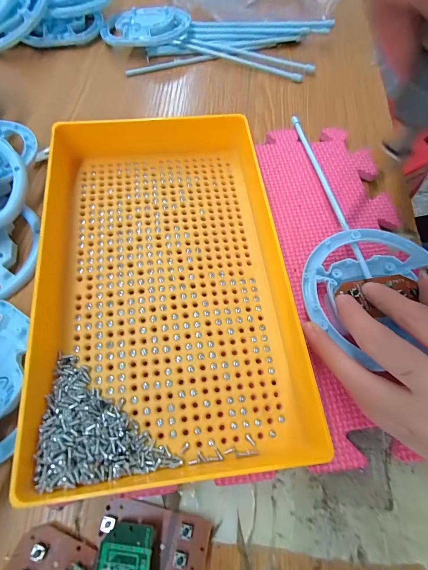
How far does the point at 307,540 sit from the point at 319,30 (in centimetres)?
50.2

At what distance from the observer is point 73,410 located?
14.1 cm

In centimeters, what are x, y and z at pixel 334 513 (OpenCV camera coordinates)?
(6.9, 13.4, 15.0)

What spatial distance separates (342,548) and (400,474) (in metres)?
0.056

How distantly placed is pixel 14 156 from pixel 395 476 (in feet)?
1.121

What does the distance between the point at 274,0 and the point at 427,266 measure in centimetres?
43.7

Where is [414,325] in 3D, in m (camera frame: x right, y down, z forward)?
(0.108, 0.024, 0.151)

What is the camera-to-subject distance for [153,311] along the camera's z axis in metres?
0.180

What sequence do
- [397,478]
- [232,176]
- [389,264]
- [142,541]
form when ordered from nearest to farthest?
[142,541] < [397,478] < [389,264] < [232,176]

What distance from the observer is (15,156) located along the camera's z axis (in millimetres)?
212

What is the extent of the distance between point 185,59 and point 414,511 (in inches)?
18.25

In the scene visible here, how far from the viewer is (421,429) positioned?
134mm

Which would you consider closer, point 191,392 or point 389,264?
point 191,392

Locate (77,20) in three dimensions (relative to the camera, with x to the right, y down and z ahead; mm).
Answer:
(-158, -299, 339)

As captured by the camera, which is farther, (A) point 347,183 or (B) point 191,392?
(A) point 347,183

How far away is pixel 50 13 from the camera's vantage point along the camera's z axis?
0.324 metres

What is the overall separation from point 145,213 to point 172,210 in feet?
0.068

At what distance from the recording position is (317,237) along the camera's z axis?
0.753 ft

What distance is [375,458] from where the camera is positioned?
0.543 ft

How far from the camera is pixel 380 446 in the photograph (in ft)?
0.554

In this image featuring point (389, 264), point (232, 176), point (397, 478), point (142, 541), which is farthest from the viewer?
point (232, 176)

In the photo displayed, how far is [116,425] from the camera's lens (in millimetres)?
144
